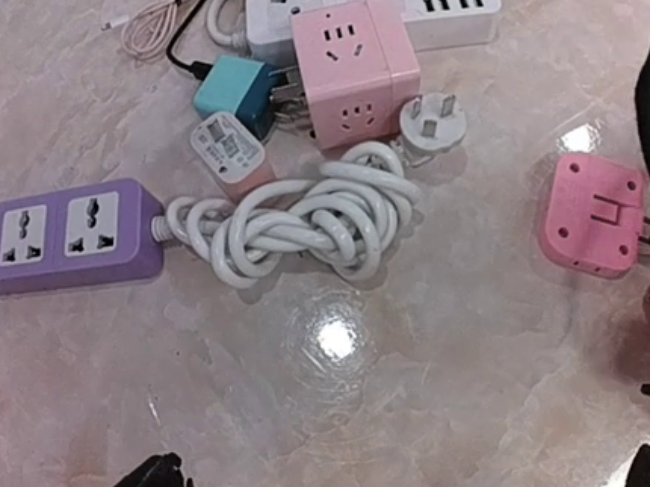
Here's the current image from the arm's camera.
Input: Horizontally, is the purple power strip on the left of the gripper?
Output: Yes.
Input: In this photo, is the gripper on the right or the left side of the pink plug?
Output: Left.
